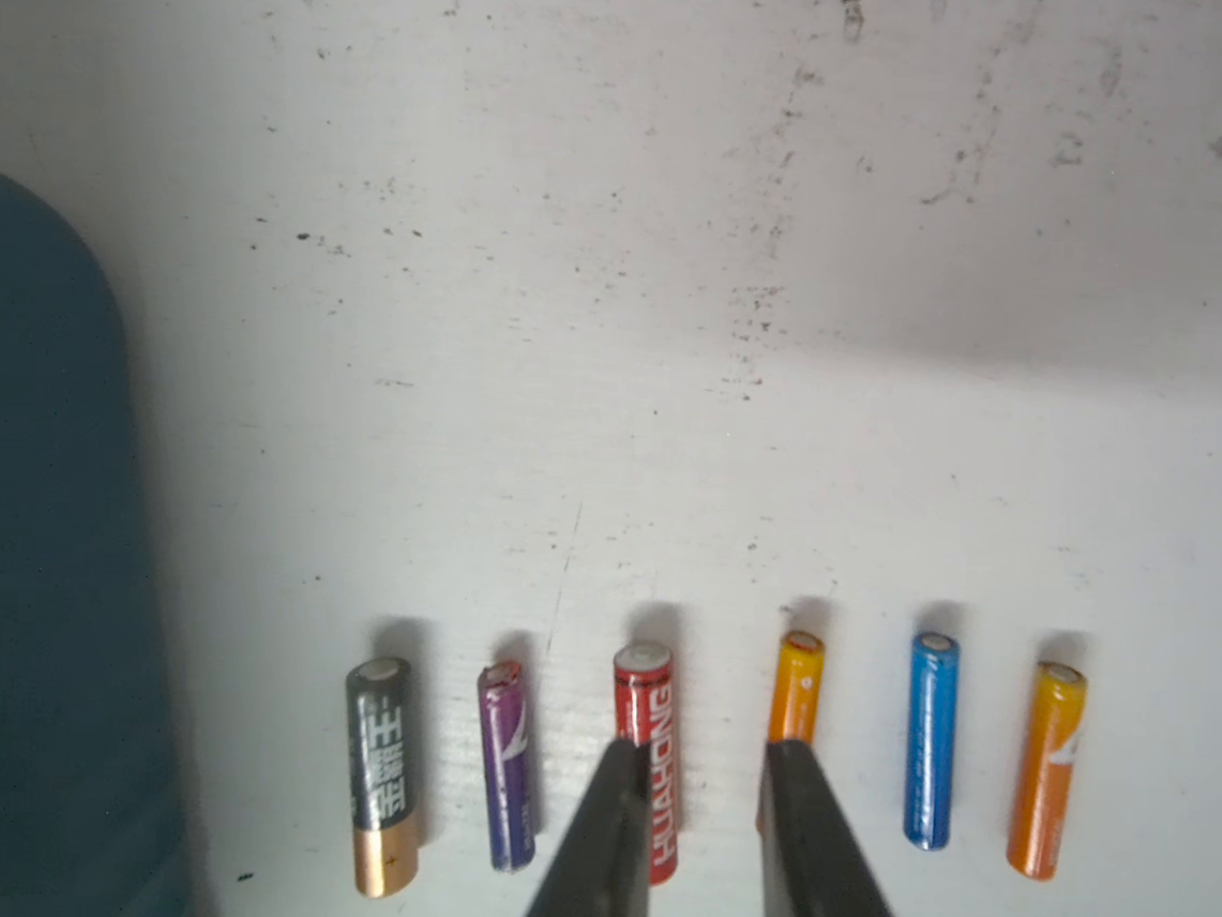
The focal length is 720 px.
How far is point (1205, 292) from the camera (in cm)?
15.0
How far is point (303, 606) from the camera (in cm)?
17.0
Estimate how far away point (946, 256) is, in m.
0.15
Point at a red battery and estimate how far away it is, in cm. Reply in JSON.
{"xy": [639, 660], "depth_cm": 15.7}
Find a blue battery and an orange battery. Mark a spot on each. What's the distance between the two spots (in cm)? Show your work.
Blue battery: pixel (933, 682), depth: about 15.3 cm
Orange battery: pixel (1061, 687), depth: about 15.3 cm
Offset in the image plane: about 2.7 cm
Depth offset = 15.3 - 15.3 = 0.0 cm
Distance = sqrt(offset in the image plane^2 + depth offset^2) = sqrt(2.7^2 + 0.0^2) = 2.7 cm
